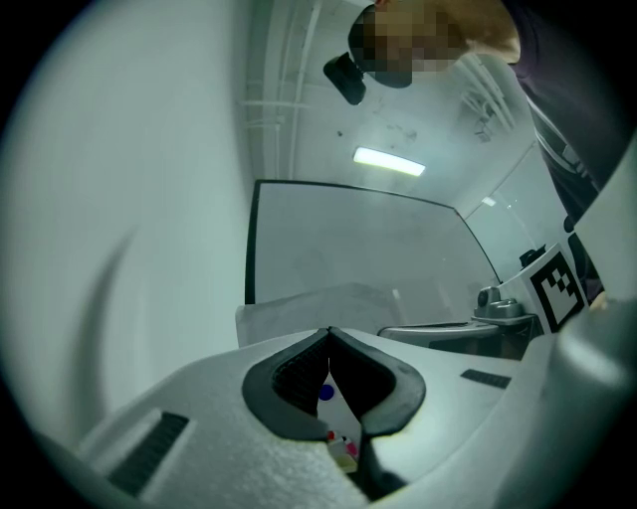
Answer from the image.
Q: How much distance separates the camera from the spot at (449, 319)?
A: 0.34 m
Q: Which object, the spot at (428, 252) or the spot at (322, 173), has more distance to the camera?
A: the spot at (322, 173)
Q: Does the spot at (187, 197) fall at a range of less than 0.97 m from the camera? Write 1 for yes and 0 for no.
A: 1
